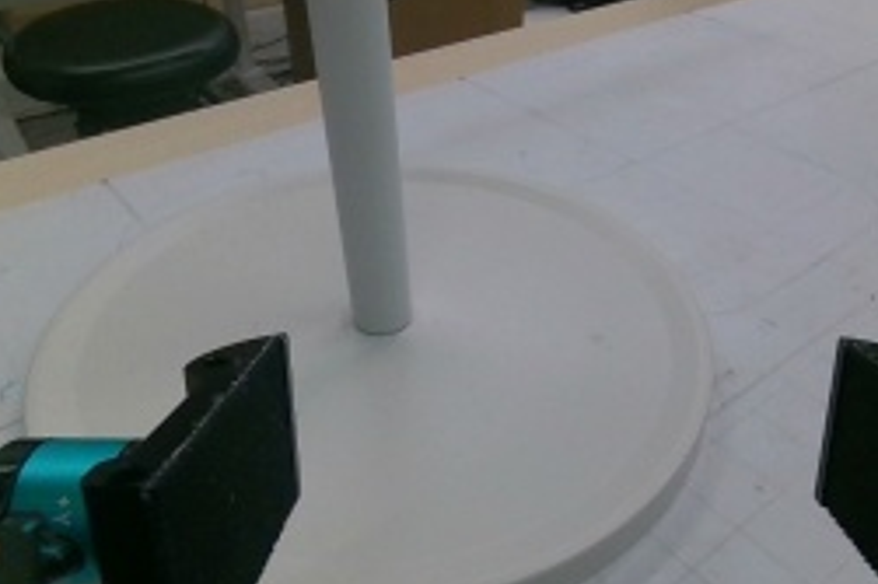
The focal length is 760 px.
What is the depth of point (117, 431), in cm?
20.7
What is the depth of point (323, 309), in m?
0.251
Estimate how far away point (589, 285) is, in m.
0.265
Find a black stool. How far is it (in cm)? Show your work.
Position in the image: (117, 57)
Endpoints: (17, 87), (237, 31)
Size in pixels = sqrt((237 - 17)^2 + (87 - 31)^2) = 227 px
True size: about 30.0 cm
Depth = focal length * true size / size in pixels = 760 * 30.0 / 227 = 100.4 cm
